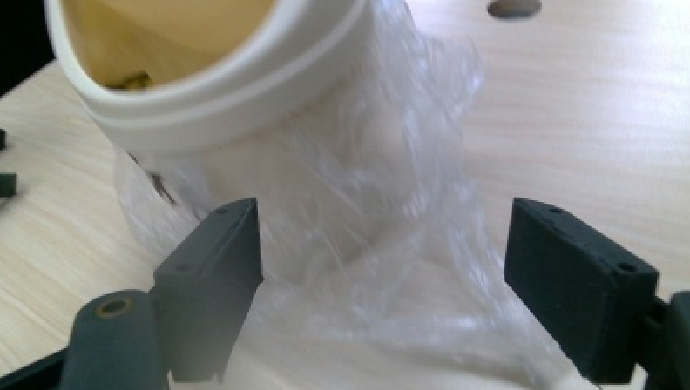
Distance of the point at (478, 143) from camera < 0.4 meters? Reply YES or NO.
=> YES
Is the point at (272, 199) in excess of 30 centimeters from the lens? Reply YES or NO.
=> NO
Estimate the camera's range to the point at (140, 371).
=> approx. 0.050 meters
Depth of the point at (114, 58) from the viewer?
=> approx. 0.179 meters
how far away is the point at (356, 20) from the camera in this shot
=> approx. 0.144 meters
